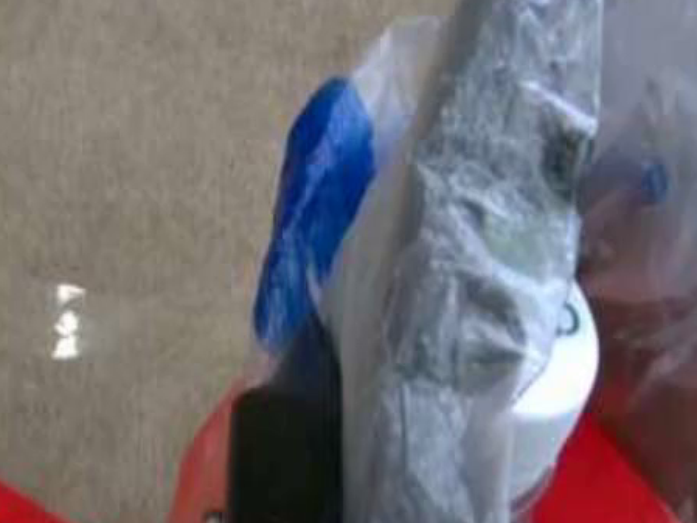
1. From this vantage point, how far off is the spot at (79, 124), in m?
Around 0.54 meters.
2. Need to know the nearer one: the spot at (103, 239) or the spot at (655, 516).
The spot at (655, 516).
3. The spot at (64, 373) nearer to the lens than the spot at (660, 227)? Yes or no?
No.
